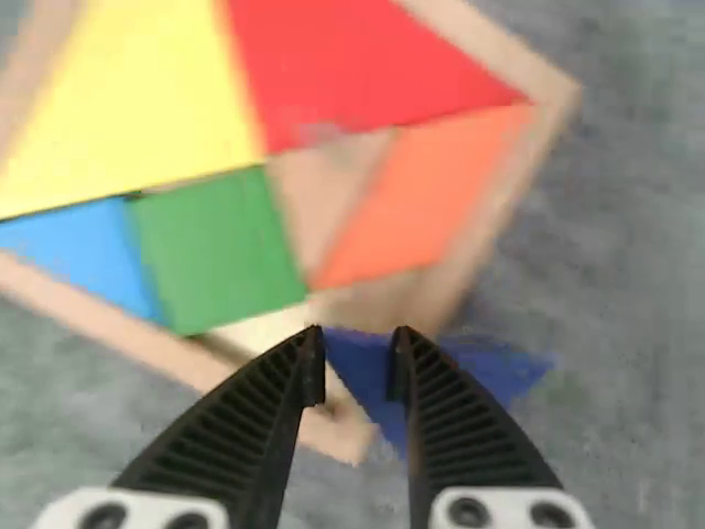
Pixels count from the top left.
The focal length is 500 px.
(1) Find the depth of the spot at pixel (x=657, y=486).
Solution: 0.16 m
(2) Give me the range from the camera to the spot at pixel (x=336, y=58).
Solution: 0.12 m
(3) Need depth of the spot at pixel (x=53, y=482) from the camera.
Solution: 0.14 m
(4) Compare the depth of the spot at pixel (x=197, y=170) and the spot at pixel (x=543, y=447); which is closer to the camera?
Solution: the spot at pixel (x=197, y=170)
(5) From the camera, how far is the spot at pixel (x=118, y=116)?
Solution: 0.12 m
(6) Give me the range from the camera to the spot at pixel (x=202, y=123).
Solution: 0.12 m
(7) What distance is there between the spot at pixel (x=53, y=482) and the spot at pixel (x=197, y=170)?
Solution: 0.10 m
